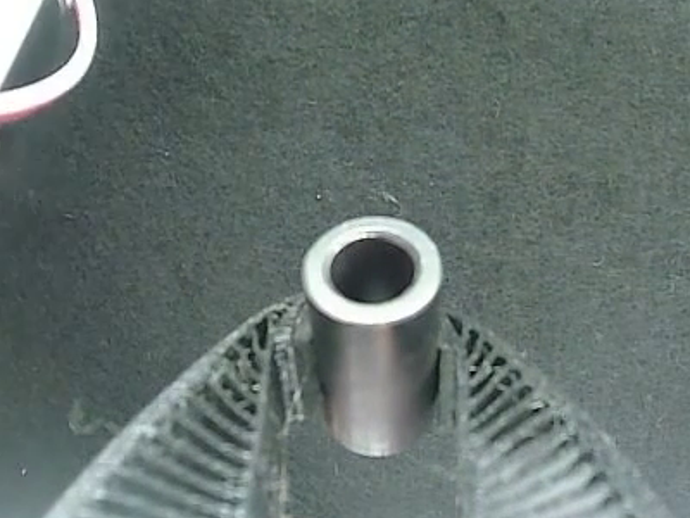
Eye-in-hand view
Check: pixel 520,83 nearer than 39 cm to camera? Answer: Yes.
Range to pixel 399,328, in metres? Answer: Approx. 0.11 m.
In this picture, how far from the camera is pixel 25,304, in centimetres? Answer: Approx. 23 cm.
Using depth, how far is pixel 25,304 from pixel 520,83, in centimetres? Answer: Approx. 15 cm.
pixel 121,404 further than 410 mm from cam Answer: No.
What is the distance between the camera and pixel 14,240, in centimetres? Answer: Approx. 23 cm.
